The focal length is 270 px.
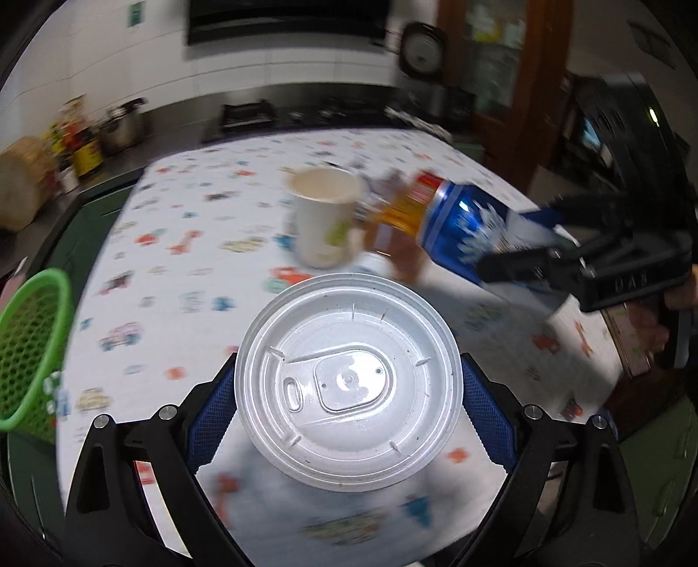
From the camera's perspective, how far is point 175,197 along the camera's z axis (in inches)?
14.42

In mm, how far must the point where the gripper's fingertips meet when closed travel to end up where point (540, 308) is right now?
124

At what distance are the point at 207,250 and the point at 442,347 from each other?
27.2 cm

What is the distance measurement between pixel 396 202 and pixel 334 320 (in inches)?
6.66

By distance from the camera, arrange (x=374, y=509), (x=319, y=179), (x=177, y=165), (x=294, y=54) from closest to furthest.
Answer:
(x=374, y=509) < (x=319, y=179) < (x=177, y=165) < (x=294, y=54)

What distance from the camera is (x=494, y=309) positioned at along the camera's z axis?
24.8 cm

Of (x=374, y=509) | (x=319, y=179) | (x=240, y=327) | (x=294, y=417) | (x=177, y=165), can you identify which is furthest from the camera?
(x=177, y=165)

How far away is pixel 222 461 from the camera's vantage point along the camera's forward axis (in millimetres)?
135

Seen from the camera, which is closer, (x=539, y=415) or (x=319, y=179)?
(x=539, y=415)

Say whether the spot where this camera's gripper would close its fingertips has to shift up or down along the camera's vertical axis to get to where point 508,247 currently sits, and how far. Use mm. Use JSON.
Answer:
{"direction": "up", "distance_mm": 55}

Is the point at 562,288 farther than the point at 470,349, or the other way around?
the point at 470,349

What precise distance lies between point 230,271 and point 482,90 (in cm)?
143.5

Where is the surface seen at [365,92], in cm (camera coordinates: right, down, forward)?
(6.9, -94.3, 109.8)

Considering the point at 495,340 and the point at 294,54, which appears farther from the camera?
the point at 294,54

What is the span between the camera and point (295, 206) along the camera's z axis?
0.729 feet

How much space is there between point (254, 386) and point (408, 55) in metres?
1.325

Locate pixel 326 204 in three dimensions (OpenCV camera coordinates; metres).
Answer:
(-0.019, -0.061, 0.206)

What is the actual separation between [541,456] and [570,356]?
9.64 inches

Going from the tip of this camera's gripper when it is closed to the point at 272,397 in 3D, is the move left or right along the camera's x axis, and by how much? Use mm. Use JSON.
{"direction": "left", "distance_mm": 32}

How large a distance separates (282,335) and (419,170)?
46.8 cm

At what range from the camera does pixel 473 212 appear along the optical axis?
0.480ft

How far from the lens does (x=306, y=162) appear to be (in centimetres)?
46.4

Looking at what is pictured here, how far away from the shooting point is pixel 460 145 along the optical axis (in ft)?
2.995

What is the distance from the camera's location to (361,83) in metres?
1.061

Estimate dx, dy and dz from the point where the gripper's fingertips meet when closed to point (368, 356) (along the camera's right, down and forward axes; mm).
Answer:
(8, -2, -17)

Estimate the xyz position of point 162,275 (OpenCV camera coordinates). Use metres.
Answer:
(-0.208, -0.007, 0.245)

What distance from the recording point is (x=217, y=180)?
0.405 m
